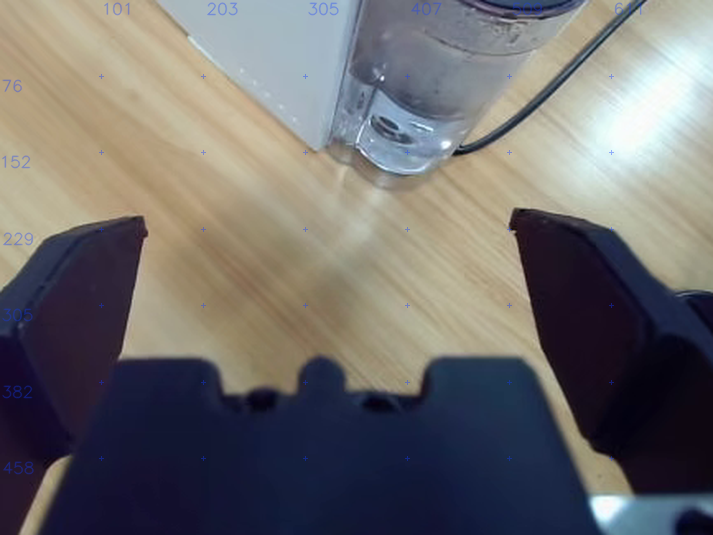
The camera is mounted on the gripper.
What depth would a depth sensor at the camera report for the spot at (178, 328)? 28.5 cm.
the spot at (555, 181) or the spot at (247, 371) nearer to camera The spot at (247, 371).
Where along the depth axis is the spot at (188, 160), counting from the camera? 31.0 cm.
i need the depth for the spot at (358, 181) 32.8 cm.
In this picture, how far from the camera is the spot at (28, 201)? 28.6 cm.
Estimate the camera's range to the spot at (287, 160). 32.2 cm.
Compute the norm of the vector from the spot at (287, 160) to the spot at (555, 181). 18.9 cm.
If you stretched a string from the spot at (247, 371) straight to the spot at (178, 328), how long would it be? 4.8 cm.
